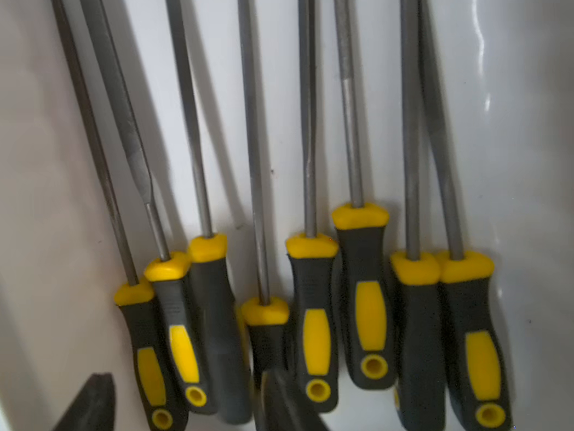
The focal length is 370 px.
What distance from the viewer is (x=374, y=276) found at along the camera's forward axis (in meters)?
0.134

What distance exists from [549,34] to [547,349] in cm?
9.0

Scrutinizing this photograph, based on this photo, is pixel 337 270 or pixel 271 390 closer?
pixel 271 390

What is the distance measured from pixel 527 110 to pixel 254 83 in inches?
3.14

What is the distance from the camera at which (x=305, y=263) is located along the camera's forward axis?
0.429 feet

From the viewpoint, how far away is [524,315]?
148 millimetres

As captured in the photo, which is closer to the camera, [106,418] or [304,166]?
[106,418]

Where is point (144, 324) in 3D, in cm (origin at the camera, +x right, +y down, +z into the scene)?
(-5.4, 3.8, 13.3)

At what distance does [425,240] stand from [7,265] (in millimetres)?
133

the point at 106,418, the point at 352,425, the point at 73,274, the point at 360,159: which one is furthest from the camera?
the point at 352,425

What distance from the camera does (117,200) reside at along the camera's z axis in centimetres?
12.9

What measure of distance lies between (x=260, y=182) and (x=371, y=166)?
37 millimetres

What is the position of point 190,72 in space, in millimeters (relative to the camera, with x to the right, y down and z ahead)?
(-33, -45, 118)

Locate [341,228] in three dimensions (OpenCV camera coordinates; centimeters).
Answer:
(1.6, 0.4, 13.0)

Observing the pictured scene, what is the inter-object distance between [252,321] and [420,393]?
0.060 m

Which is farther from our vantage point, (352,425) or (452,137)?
(352,425)

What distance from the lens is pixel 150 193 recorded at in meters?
0.128

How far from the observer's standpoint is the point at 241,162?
13.0 centimetres

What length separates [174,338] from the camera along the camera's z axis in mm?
134

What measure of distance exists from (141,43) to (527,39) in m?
0.114

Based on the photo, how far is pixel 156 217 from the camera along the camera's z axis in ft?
0.429

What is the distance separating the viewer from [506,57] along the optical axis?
0.404 feet

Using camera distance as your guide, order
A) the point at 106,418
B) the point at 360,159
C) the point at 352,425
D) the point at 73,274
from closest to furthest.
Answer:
the point at 106,418 → the point at 73,274 → the point at 360,159 → the point at 352,425
